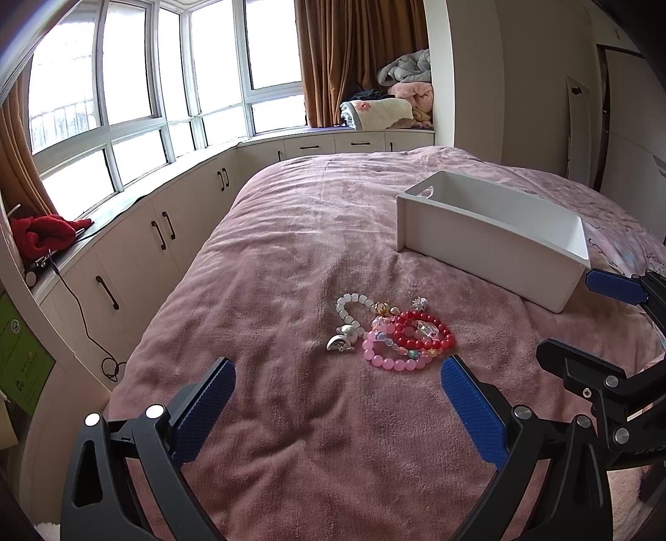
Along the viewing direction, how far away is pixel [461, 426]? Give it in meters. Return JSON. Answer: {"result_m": 0.188}
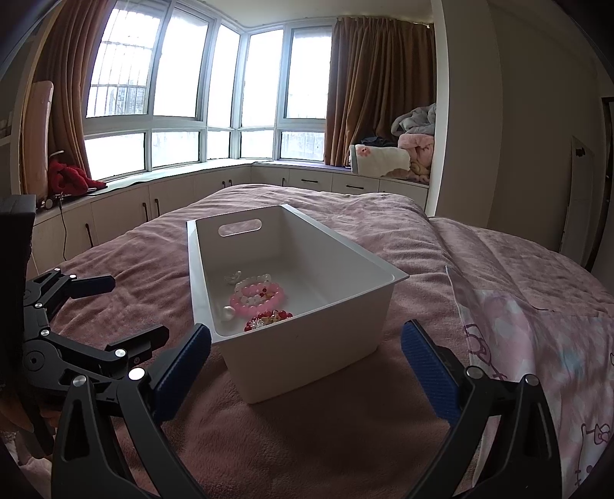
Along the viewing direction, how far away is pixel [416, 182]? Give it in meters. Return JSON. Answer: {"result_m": 1.567}
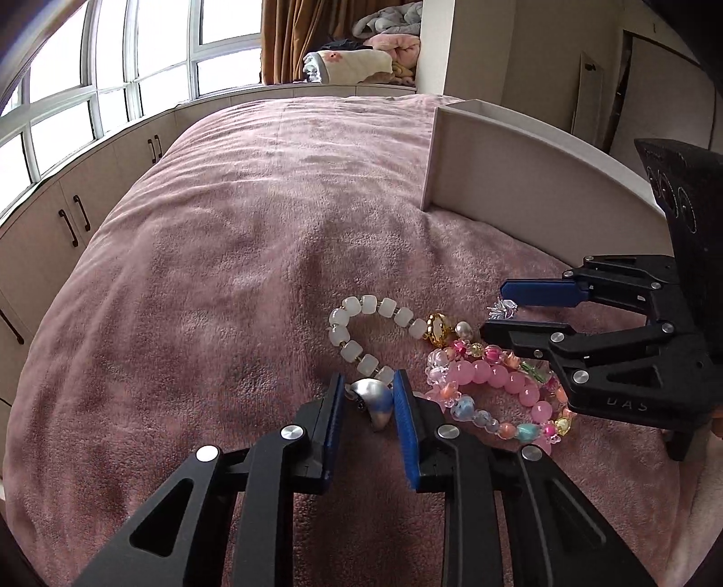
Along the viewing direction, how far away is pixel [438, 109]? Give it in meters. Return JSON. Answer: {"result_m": 0.164}
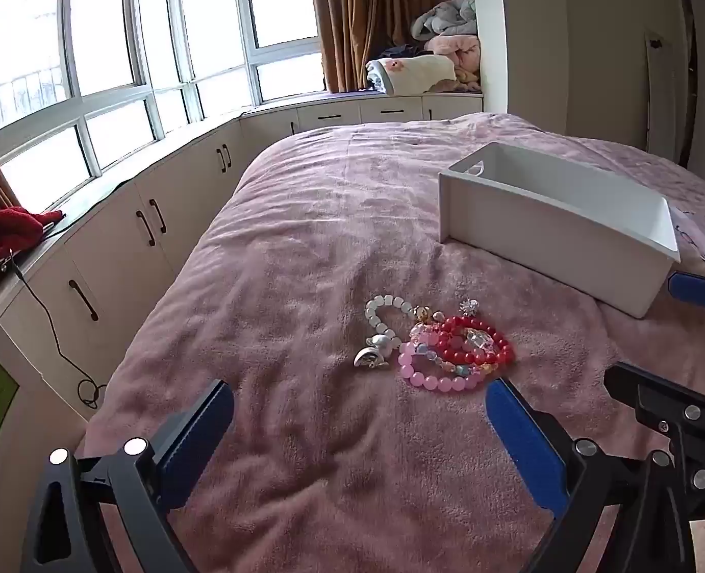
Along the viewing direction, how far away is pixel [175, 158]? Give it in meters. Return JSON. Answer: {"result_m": 0.993}
